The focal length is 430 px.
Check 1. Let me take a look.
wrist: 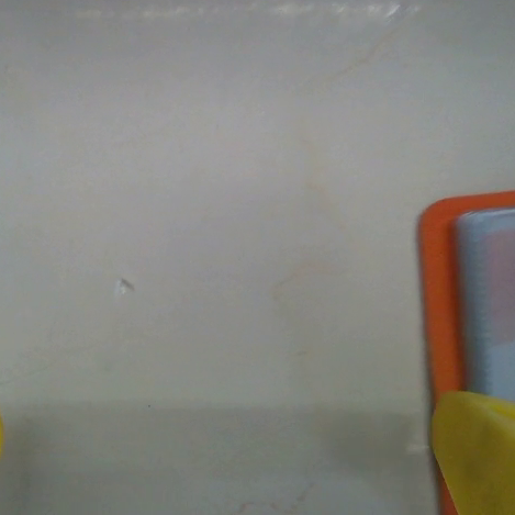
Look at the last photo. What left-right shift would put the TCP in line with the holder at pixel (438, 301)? 2.3 in to the right
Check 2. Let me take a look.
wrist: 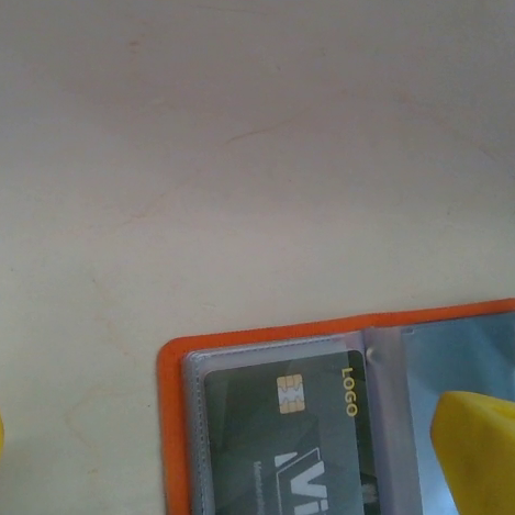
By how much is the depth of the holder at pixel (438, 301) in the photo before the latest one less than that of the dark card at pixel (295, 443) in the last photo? 0.8 in
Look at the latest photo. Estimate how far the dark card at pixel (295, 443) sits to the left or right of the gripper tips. 1.0 in to the right
